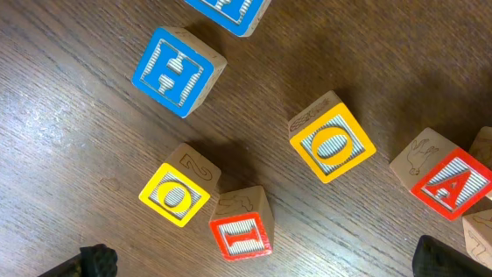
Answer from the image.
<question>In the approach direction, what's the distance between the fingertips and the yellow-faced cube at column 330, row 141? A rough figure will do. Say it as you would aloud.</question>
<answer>Fifty-two millimetres.</answer>
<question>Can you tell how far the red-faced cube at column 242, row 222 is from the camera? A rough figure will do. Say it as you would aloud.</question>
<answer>One hundred fifty-six millimetres.</answer>
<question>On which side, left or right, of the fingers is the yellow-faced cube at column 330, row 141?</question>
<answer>Right.</answer>
